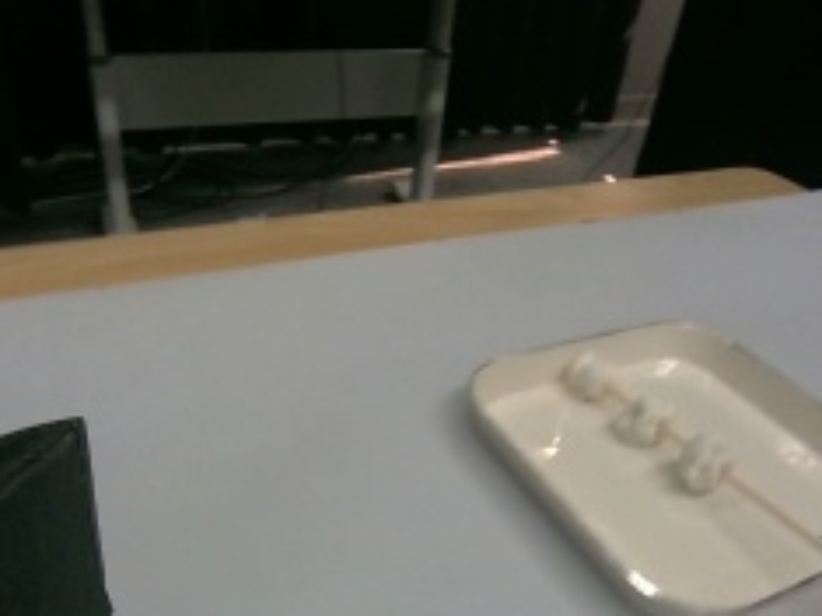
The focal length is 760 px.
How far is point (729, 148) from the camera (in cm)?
128.1
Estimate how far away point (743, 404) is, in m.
0.357
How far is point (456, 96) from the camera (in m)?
2.182
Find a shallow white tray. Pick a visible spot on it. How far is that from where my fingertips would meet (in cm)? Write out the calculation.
Where the fingertips would meet: pixel (467, 464), depth ≈ 11.2 cm
Shallow white tray: pixel (711, 551), depth ≈ 28.2 cm
Ahead = object depth − fingertip depth = 28.2 − 11.2 = 17.0 cm
Right of the fingertips ≈ 10.7 cm
Down from the fingertips ≈ 4.3 cm
Distance = √(ahead² + right² + down²) = √(17.0² + 10.7² + 4.3²) = 20.5 cm
